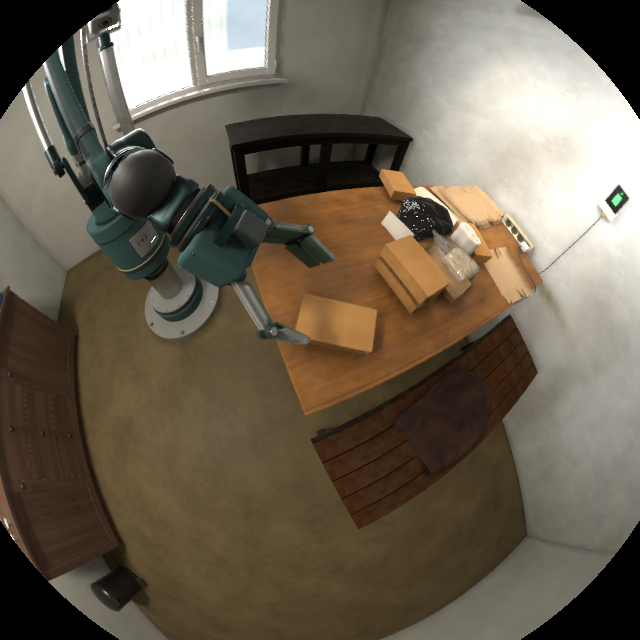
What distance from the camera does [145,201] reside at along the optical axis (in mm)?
164

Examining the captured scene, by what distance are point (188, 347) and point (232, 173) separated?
4.808 feet

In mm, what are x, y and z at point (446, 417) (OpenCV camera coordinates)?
(473, 365, 707)

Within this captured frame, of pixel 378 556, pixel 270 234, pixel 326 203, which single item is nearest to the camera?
pixel 270 234

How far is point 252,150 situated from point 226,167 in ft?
2.53

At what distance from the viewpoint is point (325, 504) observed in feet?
3.01

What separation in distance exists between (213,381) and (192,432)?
32.1cm

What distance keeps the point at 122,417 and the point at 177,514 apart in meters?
0.67

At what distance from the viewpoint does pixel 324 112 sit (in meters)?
1.31

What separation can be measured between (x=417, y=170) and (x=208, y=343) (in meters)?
1.78

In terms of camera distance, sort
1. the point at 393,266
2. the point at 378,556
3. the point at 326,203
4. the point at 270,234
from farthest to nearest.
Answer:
the point at 378,556 → the point at 326,203 → the point at 393,266 → the point at 270,234

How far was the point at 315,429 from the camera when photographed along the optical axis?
1086 millimetres

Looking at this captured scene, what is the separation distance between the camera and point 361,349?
0.44 meters

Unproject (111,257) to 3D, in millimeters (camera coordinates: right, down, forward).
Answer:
(-865, -259, 636)

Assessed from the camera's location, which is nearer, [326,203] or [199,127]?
[326,203]

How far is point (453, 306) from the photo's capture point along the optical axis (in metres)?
0.57

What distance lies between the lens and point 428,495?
0.95m

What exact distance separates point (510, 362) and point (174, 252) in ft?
7.46

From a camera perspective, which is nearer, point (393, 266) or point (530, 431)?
point (393, 266)

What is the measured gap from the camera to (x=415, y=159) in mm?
1219

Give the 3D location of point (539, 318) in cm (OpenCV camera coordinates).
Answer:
(115.7, -0.8, 80.2)

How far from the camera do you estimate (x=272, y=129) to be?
3.119 ft

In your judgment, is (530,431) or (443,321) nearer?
(443,321)
